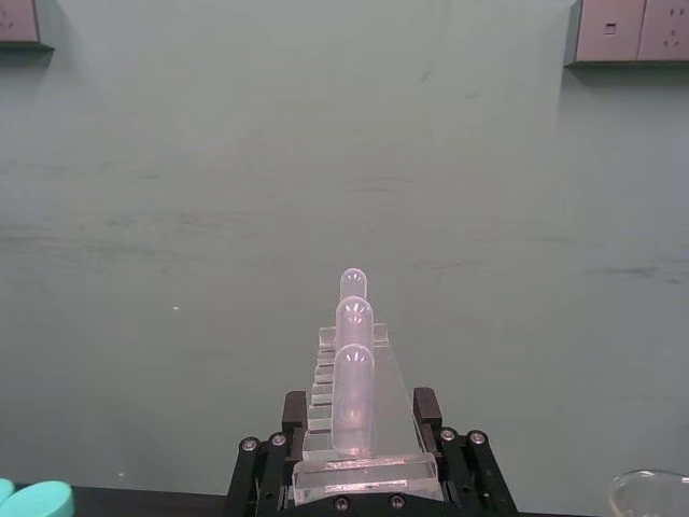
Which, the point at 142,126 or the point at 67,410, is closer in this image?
the point at 142,126

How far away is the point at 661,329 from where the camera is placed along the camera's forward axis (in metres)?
0.71

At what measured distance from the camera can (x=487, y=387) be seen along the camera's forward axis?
0.77m

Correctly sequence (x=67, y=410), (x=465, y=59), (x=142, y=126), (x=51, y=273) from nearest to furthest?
1. (x=465, y=59)
2. (x=142, y=126)
3. (x=51, y=273)
4. (x=67, y=410)

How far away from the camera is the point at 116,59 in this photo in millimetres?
669

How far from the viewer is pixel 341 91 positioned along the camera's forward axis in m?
0.66

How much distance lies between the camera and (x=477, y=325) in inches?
28.89

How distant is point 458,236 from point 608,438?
1.598 ft

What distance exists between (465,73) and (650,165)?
32.5 cm

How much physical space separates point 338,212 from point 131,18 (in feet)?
1.45

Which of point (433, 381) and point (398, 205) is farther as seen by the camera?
point (433, 381)

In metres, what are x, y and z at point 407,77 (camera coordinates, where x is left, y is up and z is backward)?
(-0.099, 0.280, -0.647)

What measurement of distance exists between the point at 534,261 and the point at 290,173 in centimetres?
42.7

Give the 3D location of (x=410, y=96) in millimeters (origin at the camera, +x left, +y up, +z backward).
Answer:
(-105, 253, -653)

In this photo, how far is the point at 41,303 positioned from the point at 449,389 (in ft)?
2.49

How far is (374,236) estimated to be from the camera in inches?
27.79

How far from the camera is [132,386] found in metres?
0.79

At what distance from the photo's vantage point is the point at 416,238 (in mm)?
702

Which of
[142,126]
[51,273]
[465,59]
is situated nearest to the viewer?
[465,59]

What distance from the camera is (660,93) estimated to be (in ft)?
2.08

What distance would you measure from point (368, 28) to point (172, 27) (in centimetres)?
30.4

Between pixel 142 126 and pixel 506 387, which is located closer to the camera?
pixel 142 126

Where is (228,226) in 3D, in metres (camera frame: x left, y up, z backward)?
(0.193, 0.056, -0.718)
